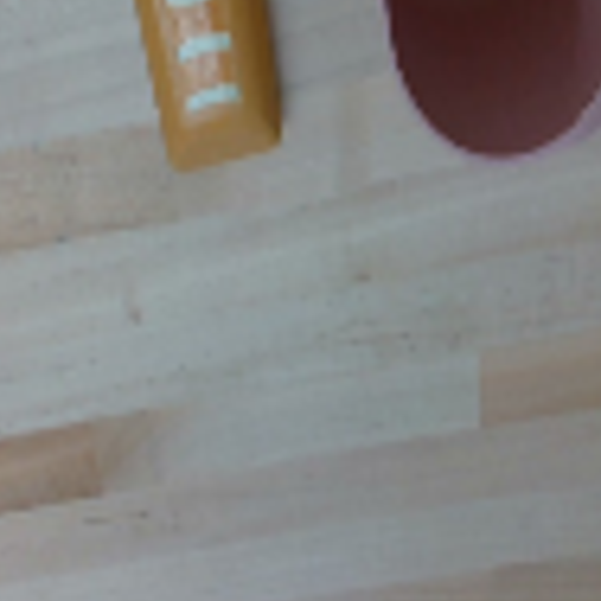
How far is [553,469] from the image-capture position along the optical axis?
0.40 m

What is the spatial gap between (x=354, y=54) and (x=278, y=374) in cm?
12.1

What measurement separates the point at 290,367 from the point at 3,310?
0.13 meters

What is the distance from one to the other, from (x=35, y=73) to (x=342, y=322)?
6.11 inches

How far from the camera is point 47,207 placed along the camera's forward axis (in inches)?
13.57

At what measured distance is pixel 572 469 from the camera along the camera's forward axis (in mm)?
403

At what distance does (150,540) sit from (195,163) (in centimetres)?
17.5

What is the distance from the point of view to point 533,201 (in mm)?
348

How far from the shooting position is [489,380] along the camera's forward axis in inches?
15.04

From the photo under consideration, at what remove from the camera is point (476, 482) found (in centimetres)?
40.5

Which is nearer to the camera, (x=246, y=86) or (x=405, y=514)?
(x=246, y=86)

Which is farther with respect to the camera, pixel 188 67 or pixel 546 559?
pixel 546 559

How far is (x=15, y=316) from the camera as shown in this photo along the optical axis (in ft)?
1.20

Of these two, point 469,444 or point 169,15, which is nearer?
point 169,15

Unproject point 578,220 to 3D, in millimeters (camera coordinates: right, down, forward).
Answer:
(124, -27, 352)

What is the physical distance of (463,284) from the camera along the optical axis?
1.189ft

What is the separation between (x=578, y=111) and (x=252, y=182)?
15.6 cm

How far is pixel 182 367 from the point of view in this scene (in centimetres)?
37.6

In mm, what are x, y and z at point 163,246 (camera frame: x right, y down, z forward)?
(-61, -18, 353)

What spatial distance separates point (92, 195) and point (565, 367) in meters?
0.23

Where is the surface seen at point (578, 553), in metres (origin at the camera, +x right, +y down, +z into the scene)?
(0.148, 0.101, 0.423)
